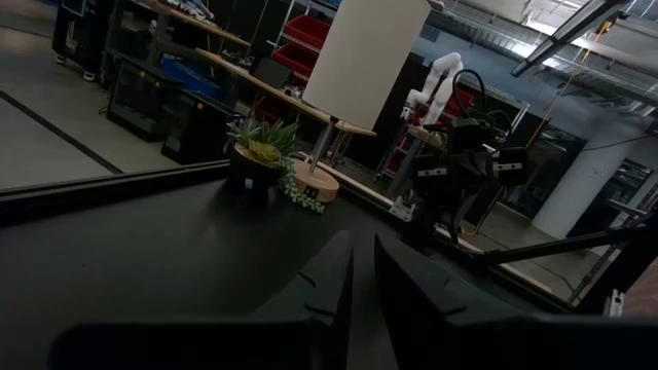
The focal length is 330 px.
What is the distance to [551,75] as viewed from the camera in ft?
14.536

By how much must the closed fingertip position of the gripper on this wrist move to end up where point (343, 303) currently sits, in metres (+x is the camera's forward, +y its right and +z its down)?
(-0.041, -0.008, 0.005)

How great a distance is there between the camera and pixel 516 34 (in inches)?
167.95

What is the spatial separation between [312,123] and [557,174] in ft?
11.268

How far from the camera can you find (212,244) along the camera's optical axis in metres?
0.409

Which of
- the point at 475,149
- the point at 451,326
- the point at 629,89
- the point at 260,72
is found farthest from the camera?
the point at 629,89

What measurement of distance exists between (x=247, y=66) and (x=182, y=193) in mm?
3184

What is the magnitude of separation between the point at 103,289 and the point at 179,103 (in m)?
2.713

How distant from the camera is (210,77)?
3403 mm

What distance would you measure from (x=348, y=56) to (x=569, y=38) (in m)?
3.935

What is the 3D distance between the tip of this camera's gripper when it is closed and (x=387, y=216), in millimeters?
671

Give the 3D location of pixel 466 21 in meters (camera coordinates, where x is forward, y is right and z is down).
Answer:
(4.420, 1.801, -2.238)

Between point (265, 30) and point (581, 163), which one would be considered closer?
point (265, 30)

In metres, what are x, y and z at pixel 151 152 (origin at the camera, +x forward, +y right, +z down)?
(2.524, -1.371, -0.272)

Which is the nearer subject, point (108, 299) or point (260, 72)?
point (108, 299)

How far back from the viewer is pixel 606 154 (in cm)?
421.9

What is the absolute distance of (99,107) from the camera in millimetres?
2841

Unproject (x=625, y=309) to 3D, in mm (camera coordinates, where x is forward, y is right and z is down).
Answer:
(648, 578, 239)

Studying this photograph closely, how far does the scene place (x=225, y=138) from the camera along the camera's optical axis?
2.600 meters

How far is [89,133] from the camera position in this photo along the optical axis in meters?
2.356

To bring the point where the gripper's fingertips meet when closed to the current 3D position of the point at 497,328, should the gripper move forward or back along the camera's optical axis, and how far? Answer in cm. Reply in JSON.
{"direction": "back", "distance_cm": 6.8}

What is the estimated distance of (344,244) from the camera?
0.310 feet

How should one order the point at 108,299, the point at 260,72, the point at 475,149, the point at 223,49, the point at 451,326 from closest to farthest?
the point at 451,326
the point at 108,299
the point at 475,149
the point at 260,72
the point at 223,49

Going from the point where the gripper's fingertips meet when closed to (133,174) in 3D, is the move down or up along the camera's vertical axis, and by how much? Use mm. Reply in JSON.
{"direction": "up", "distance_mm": 38}

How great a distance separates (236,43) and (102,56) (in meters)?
1.276

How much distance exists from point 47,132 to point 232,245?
2.445 metres

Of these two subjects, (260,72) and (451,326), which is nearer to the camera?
(451,326)
